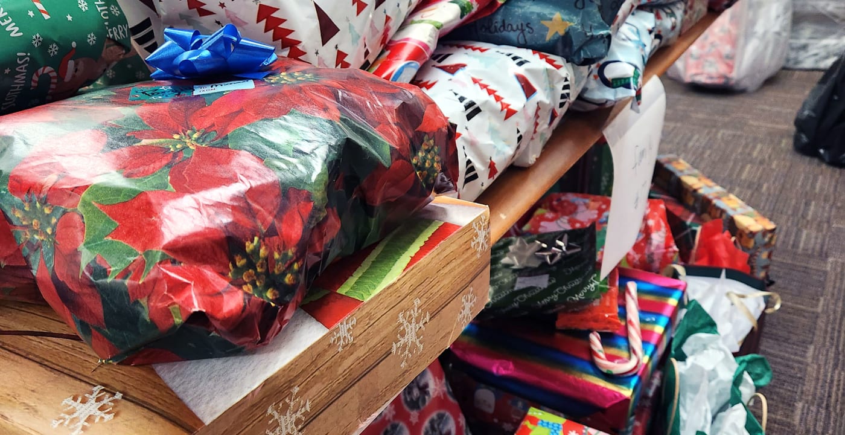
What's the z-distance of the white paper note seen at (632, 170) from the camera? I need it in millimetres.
1165 millimetres
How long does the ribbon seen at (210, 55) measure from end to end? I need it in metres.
0.096 metres
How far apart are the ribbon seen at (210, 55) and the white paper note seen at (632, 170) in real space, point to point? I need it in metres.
0.699 metres
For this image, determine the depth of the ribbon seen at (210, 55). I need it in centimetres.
62.8 centimetres
